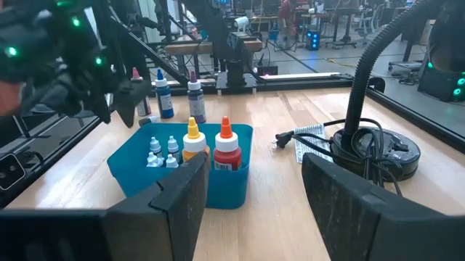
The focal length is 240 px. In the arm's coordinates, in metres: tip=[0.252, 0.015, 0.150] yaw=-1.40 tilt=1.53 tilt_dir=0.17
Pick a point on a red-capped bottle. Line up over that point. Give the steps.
Red-capped bottle: at (227, 151)
Spot straight below the gripper: below the image
Offset right in the image ≈ -0.022 m
Offset up in the image ≈ 0.147 m
Image right, in the arm's axes = (cos(yaw), sin(yaw)) = (cos(-1.40), sin(-1.40)) = (0.170, -0.985)
Image up, in the arm's axes = (-sin(yaw), cos(yaw)) = (0.985, 0.170)
Move = offset right · image right + offset up · image up = -0.022 · (0.170, -0.985) + 0.147 · (0.985, 0.170) = (0.141, 0.047) m
New position = tip + move = (0.252, 0.015) + (0.141, 0.047) = (0.393, 0.062) m
Length of the move = √(0.141² + 0.047²) = 0.149 m
Lined up already (within 0.02 m)? 0.149 ≥ 0.02, so no
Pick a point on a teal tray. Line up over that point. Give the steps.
Teal tray: at (134, 176)
Spot straight below the gripper: below the image
Offset right in the image ≈ -0.135 m
Offset up in the image ≈ 0.147 m
Image right, in the arm's axes = (cos(yaw), sin(yaw)) = (cos(-1.40), sin(-1.40)) = (0.170, -0.985)
Image up, in the arm's axes = (-sin(yaw), cos(yaw)) = (0.985, 0.170)
Move = offset right · image right + offset up · image up = -0.135 · (0.170, -0.985) + 0.147 · (0.985, 0.170) = (0.122, 0.158) m
New position = tip + move = (0.252, 0.015) + (0.122, 0.158) = (0.374, 0.173) m
Length of the move = √(0.122² + 0.158²) = 0.200 m
Lined up already (within 0.02 m)? 0.200 ≥ 0.02, so no
